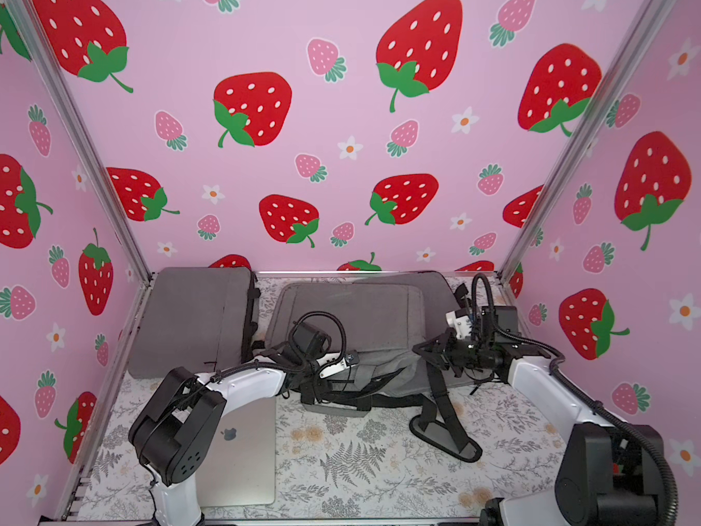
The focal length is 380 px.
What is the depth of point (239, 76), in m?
0.83
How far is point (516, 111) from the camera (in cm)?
88.6
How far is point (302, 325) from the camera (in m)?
0.77
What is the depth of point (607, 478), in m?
0.44
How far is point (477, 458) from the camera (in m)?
0.86
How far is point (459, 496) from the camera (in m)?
0.82
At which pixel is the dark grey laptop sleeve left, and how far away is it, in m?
(186, 306), 1.201 m
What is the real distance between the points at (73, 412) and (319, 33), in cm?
100.6
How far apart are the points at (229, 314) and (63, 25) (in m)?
0.73
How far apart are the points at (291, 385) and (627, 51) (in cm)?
95.6
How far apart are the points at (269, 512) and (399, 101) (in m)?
0.95
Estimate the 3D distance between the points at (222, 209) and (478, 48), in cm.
71.5
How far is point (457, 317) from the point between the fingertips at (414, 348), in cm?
11.8
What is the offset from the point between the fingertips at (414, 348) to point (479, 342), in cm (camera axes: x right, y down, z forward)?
10.1, -2.3, -10.8
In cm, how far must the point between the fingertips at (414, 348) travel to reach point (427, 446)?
23.2
